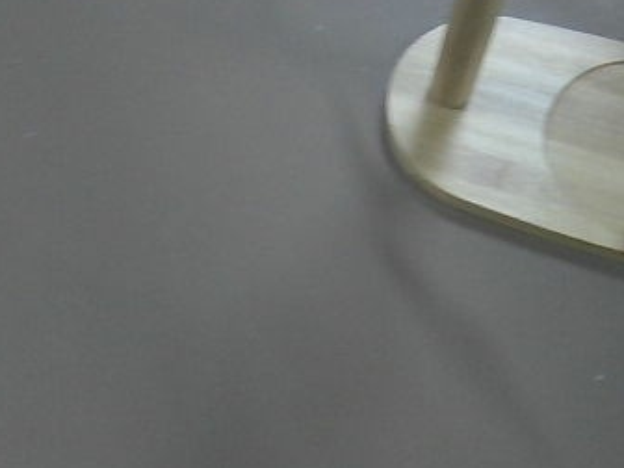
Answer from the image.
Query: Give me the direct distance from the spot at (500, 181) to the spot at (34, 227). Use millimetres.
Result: 245 millimetres.
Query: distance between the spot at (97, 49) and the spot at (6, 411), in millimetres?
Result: 212 millimetres.
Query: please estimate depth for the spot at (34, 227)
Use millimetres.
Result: 453 millimetres.
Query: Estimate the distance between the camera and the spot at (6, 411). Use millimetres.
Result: 409 millimetres.
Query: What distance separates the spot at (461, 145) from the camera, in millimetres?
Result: 474 millimetres.
